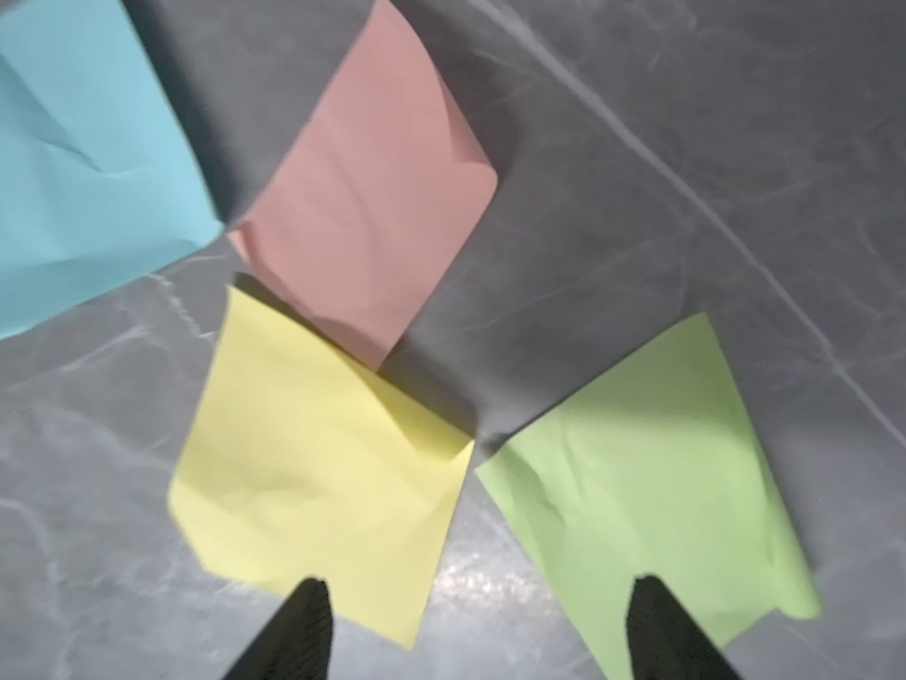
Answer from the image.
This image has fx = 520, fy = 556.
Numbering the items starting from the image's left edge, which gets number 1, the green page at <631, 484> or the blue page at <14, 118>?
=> the blue page
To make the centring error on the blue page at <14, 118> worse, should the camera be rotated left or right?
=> right
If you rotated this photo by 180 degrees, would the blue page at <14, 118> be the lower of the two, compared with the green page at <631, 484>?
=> yes
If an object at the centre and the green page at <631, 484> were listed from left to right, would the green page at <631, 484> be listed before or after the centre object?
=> after
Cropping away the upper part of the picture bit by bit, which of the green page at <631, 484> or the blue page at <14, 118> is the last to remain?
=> the green page
